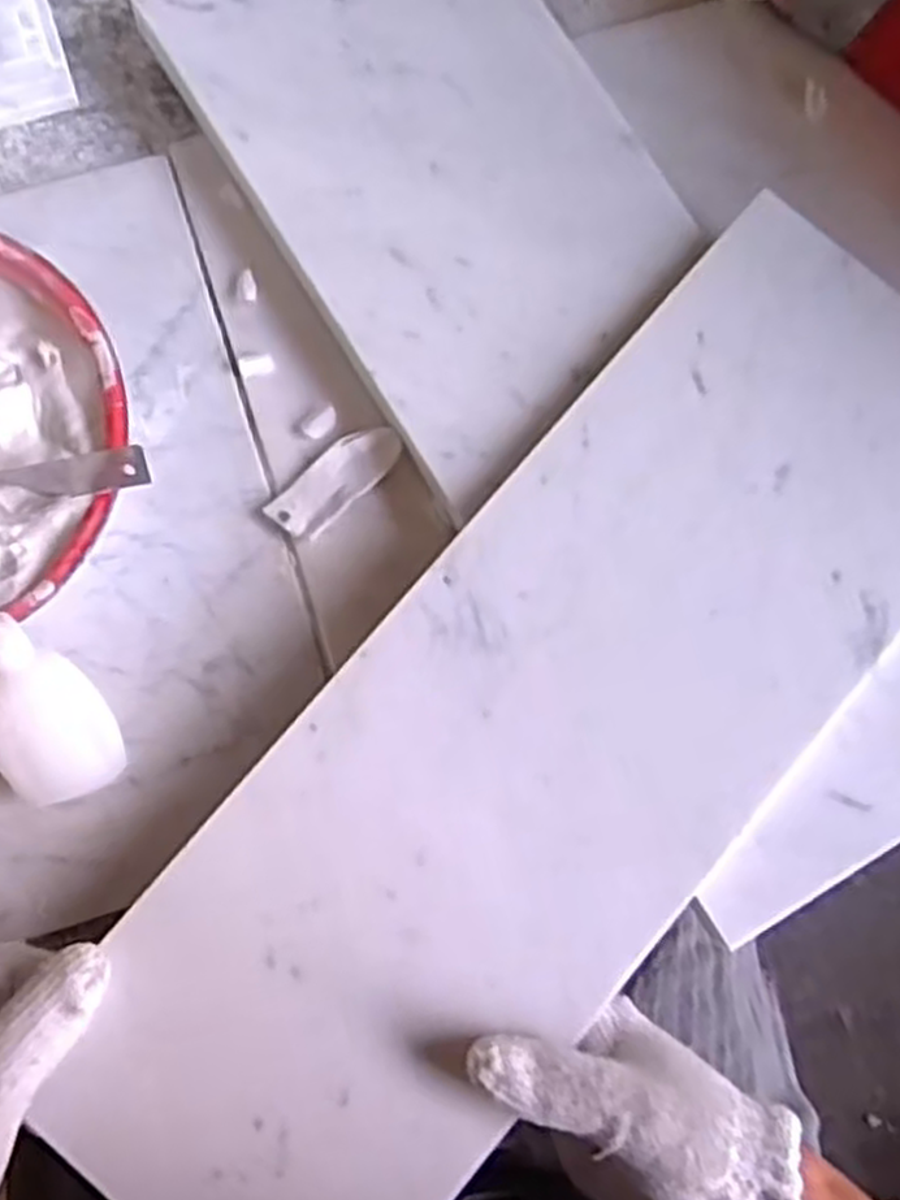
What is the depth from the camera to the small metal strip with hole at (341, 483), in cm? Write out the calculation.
Opposite edges: (274, 527), (393, 432)
Real span across the view ≈ 6.4 cm
Span in pixels = √((393 - 274)² + (527 - 432)²) = 152 px
Focal length ≈ 990 px
Depth = focal length · real span / span in pixels = 990 · 6.4 / 152 = 41.7 cm
